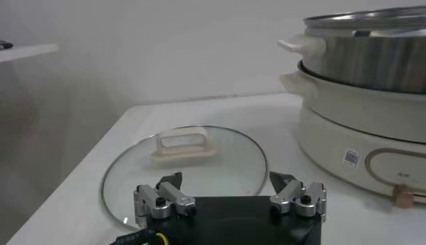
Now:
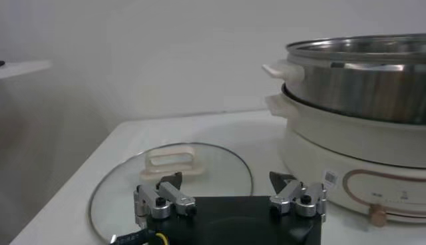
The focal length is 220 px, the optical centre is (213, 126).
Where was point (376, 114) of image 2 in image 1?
[407, 86]
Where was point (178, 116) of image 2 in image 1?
[188, 101]
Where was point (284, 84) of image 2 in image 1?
[301, 62]
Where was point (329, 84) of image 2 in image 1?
[353, 55]
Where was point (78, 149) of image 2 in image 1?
[90, 134]
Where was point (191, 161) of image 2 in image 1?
[203, 142]
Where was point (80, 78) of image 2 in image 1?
[89, 63]
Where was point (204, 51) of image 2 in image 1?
[214, 32]
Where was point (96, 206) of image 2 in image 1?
[109, 186]
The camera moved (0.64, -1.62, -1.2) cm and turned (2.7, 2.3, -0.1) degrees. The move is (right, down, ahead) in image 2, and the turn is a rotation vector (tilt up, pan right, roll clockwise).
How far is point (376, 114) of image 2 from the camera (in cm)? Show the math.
Same point in image 1: (407, 86)
Lens distortion: small
With the camera's turn undone = (407, 86) rotated by (-2.7, -2.3, 0.1) degrees = (391, 98)
Disparity in y = 98 - 114 = -16 px
Pixels from centre = 98 - 126 = -28 px
Depth = (focal length × move down - pixels from centre × move ahead) / disparity = (220 × (-1.62) - (-28) × (-1.2)) / (-16) = (-356.4 - 33.6) / (-16) = -390 / (-16) = 24.4 cm
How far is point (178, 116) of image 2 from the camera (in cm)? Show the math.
Same point in image 1: (188, 101)
Lens distortion: small
With the camera's turn undone = (188, 101) rotated by (-2.7, -2.3, 0.1) degrees = (179, 111)
Disparity in y = 111 - 116 = -5 px, too small to triangulate
Depth ≈ 71.4 cm
